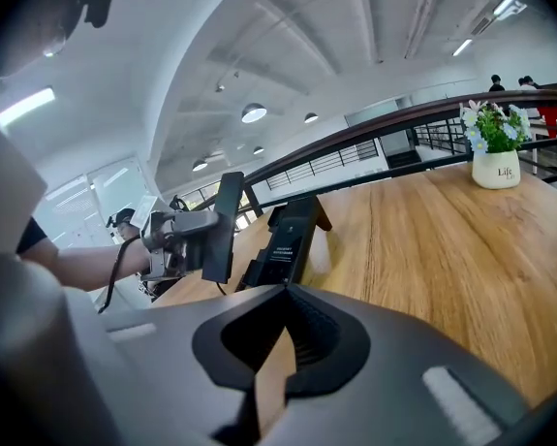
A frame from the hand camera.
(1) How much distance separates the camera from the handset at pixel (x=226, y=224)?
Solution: 0.24 metres.
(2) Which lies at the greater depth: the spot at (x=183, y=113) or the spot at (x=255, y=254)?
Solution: The spot at (x=183, y=113) is the farther one.
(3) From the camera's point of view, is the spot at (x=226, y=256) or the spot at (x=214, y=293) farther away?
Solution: Probably the spot at (x=214, y=293).
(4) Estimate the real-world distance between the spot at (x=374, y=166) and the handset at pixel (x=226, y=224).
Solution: approx 5.79 metres
